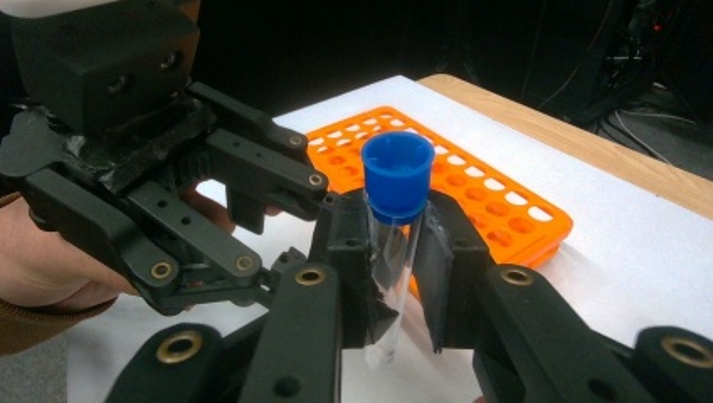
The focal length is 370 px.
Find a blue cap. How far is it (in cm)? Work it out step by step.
Location: (397, 153)
Endpoints: (397, 133), (397, 224)
Apparent size = 224 - 133 = 91 px
Real size ≈ 1.9 cm
Distance from the camera = focal length · real size / apparent size = 370 · 1.9 / 91 = 7.7 cm
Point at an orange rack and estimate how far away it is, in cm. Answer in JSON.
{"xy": [523, 227], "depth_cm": 27.1}
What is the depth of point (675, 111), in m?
1.592
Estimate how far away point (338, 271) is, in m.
0.076
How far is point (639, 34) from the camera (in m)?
1.532
